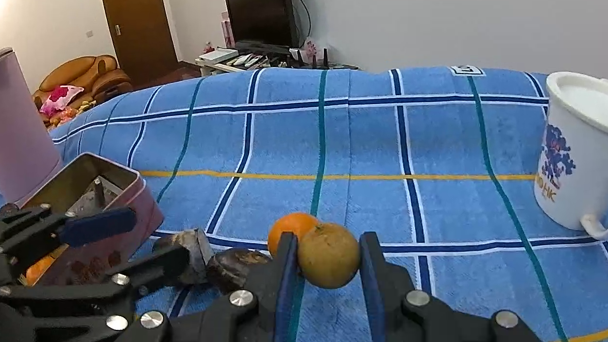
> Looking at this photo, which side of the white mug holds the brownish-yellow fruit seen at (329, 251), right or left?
Left.
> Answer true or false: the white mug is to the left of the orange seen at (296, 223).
False.
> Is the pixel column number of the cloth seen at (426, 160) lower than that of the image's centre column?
No.
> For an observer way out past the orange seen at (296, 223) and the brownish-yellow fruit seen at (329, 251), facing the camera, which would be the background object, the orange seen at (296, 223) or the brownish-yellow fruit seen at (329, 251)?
The brownish-yellow fruit.
